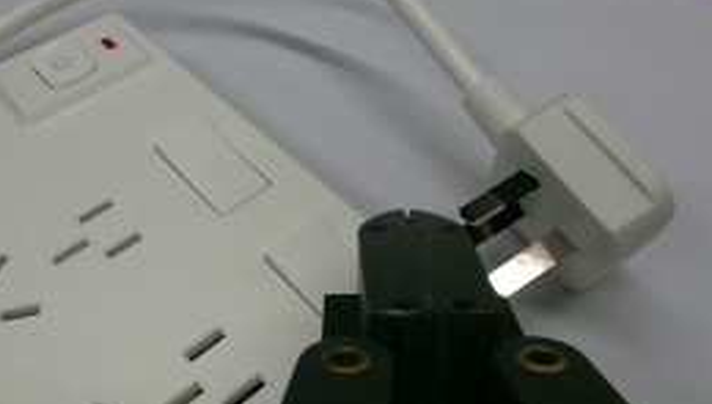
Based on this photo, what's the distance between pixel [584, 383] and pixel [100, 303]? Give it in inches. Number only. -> 3.5
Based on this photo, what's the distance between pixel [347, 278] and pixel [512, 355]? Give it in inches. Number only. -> 1.9
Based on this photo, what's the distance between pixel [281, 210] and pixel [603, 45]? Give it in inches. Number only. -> 5.3
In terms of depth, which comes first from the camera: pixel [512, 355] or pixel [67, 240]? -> pixel [512, 355]
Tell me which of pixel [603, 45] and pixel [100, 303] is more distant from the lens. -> pixel [603, 45]
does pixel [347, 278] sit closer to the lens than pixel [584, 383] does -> no
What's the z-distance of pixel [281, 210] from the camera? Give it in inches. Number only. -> 5.0
